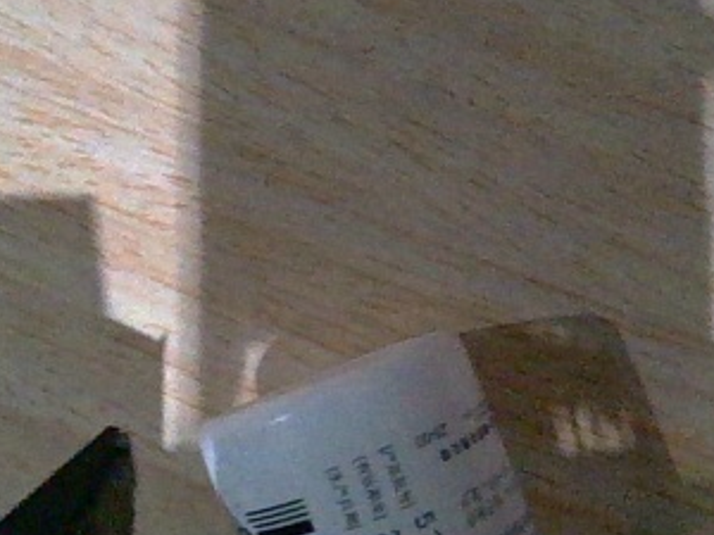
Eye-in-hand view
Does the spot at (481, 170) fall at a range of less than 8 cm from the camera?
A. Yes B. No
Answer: B.
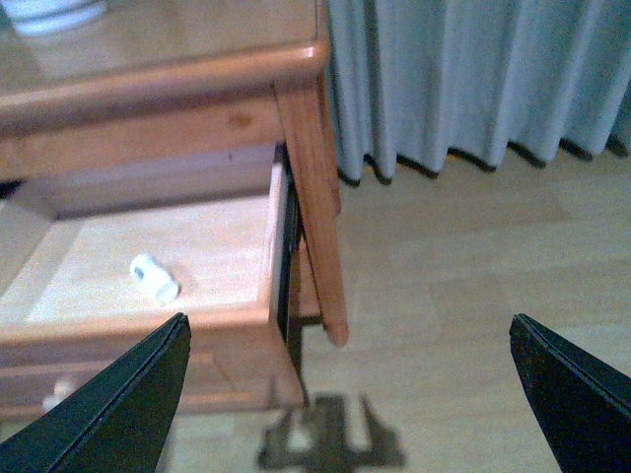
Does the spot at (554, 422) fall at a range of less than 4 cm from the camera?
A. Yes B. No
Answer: B.
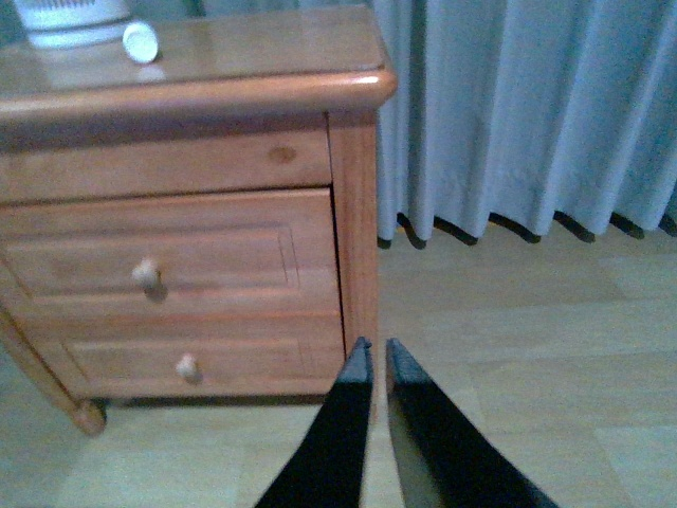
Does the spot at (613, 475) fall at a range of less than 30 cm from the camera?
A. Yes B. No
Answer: B.
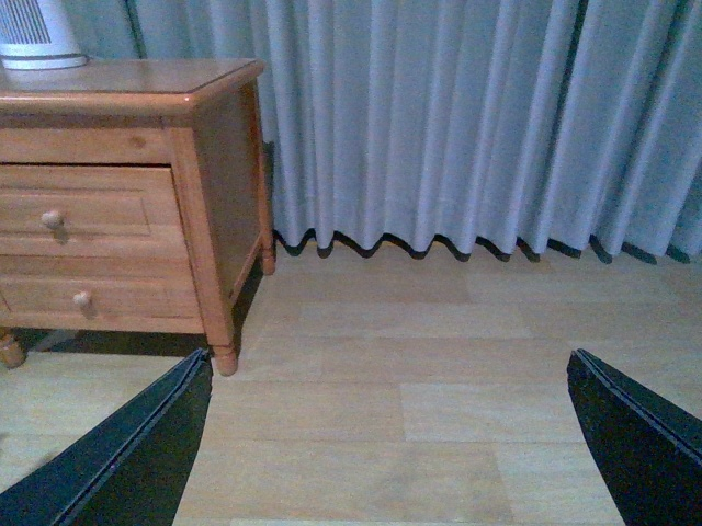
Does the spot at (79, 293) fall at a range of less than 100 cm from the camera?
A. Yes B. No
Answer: A.
